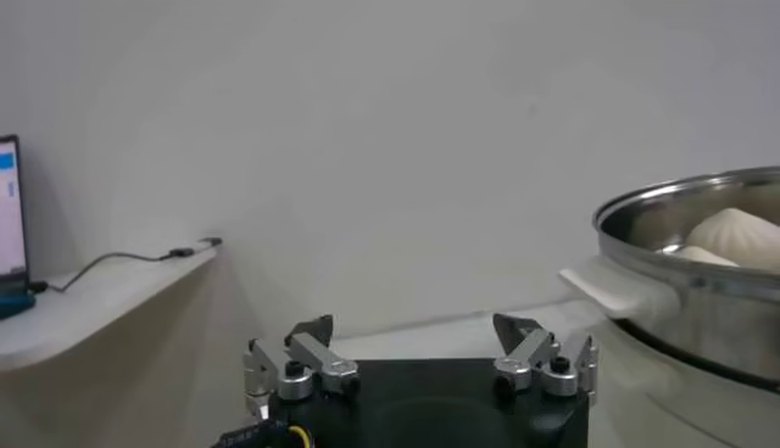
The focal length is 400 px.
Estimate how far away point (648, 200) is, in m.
0.415
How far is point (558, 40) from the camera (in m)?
0.591
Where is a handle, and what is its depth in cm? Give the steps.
Pixel: (629, 296)
Endpoints: (565, 269), (671, 315)
Size in the image = √((671 - 565)² + (315 - 269)²) = 116 px
Real size ≈ 8.4 cm
Depth = focal length × real size / size in the image = 400 × 8.4 / 116 = 29.0 cm
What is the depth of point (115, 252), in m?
0.714
